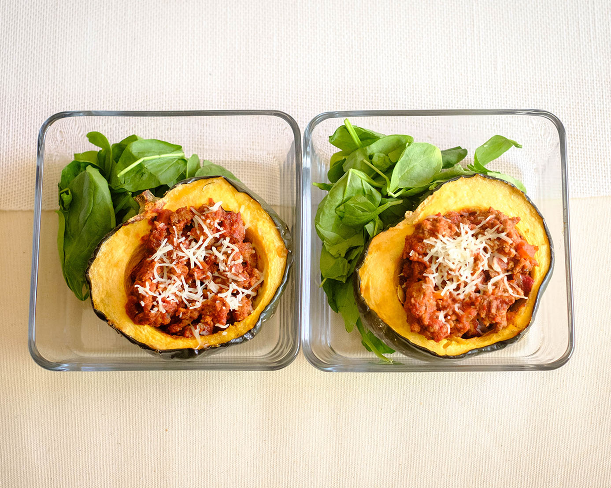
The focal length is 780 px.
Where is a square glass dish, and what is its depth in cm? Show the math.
Pixel: (203, 137)
Edges: (32, 355), (289, 116)
Size in the image = sqrt((289 - 32)**2 + (355 - 116)**2) = 351 px
True size ~ 23.5 cm
Depth = focal length * true size / size in the image = 780 * 23.5 / 351 = 52.2 cm
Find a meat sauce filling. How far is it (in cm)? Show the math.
Pixel: (194, 272)
Edges: (156, 325), (236, 213)
Size in the image = sqrt((236 - 156)**2 + (325 - 213)**2) = 138 px
True size ~ 7.8 cm
Depth = focal length * true size / size in the image = 780 * 7.8 / 138 = 44.1 cm
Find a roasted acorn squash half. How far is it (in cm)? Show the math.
Pixel: (131, 249)
Edges: (92, 304), (286, 229)
Size in the image = sqrt((286 - 92)**2 + (304 - 229)**2) = 208 px
True size ~ 12.0 cm
Depth = focal length * true size / size in the image = 780 * 12.0 / 208 = 45.0 cm
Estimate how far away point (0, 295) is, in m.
0.535
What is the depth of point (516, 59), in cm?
55.7
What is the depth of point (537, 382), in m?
0.537
